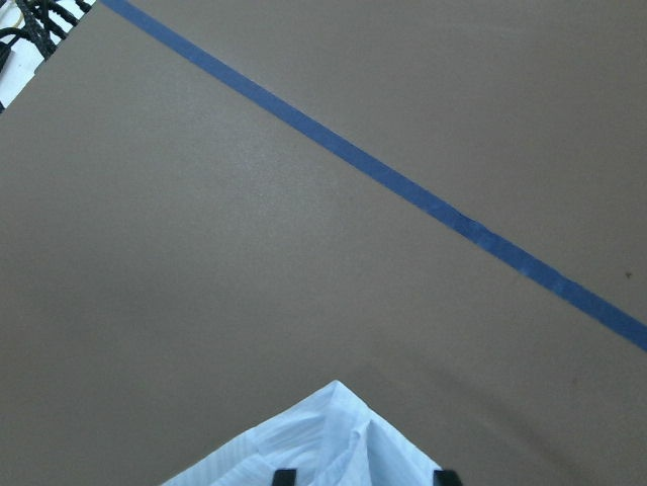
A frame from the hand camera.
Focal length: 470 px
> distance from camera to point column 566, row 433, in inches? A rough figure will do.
Close to 8 in.
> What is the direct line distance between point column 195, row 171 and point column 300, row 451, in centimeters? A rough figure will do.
Approximately 16 cm.
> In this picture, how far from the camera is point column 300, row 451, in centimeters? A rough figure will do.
Maybe 21 cm.
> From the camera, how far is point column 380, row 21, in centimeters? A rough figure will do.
Approximately 27 cm.
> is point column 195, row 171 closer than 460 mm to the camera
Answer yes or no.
yes
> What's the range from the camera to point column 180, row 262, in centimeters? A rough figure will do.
Depth: 25 cm.
